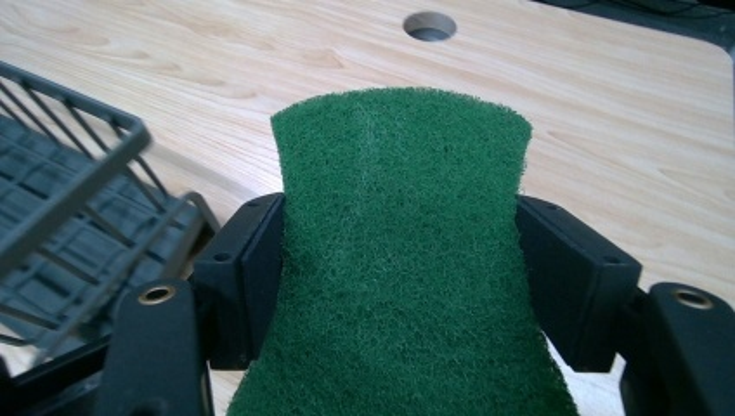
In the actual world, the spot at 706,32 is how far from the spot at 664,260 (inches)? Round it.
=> 11 inches.
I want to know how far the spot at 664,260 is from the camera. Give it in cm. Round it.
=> 22 centimeters.
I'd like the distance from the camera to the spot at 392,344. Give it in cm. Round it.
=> 8 centimeters.
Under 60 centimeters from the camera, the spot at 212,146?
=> Yes.
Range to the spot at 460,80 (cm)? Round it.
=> 31 centimeters.
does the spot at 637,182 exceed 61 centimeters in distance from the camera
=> No.
